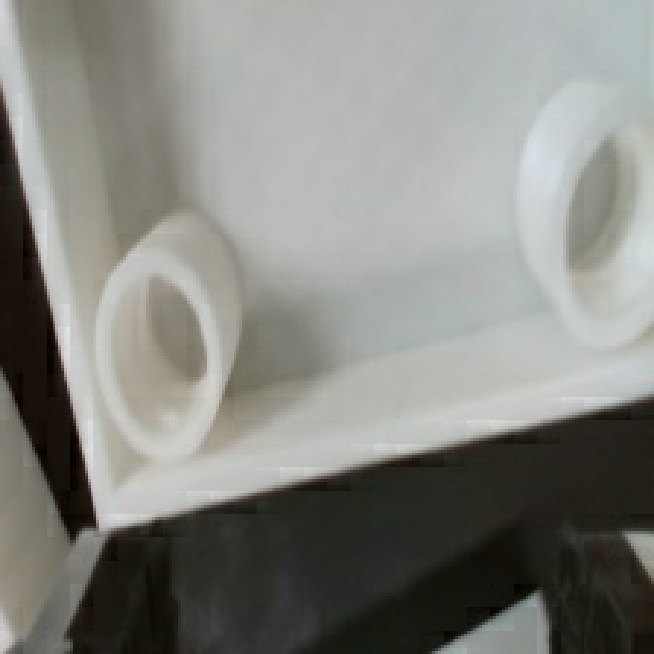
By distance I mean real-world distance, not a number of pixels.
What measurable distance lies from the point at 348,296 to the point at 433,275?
25 mm

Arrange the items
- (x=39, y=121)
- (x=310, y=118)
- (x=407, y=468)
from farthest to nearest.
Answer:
1. (x=407, y=468)
2. (x=310, y=118)
3. (x=39, y=121)

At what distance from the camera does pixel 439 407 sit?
0.12 meters

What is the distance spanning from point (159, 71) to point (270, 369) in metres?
0.06

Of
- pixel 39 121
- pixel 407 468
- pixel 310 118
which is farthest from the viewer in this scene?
pixel 407 468

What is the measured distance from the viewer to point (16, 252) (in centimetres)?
14.3

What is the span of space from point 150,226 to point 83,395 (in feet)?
0.11

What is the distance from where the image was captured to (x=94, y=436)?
0.12 meters

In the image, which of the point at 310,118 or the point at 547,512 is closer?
the point at 310,118

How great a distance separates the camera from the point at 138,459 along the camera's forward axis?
13.0 centimetres

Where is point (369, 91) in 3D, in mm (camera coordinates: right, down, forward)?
(10, -36, 128)

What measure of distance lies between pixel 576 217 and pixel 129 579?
0.12 m

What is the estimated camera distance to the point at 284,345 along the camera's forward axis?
14.3 centimetres

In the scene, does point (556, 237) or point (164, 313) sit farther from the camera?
point (164, 313)

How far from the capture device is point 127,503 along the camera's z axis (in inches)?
4.92

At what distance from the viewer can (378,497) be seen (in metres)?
0.15

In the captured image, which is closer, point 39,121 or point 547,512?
point 39,121

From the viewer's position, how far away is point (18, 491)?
13.7cm

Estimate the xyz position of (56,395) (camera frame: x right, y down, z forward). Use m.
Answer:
(-0.091, 0.014, 0.153)

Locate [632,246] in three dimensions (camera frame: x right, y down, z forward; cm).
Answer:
(7.9, -1.1, 12.1)

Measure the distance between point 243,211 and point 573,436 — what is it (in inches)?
4.38

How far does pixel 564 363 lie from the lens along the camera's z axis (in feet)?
0.40

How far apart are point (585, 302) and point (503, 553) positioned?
0.206ft
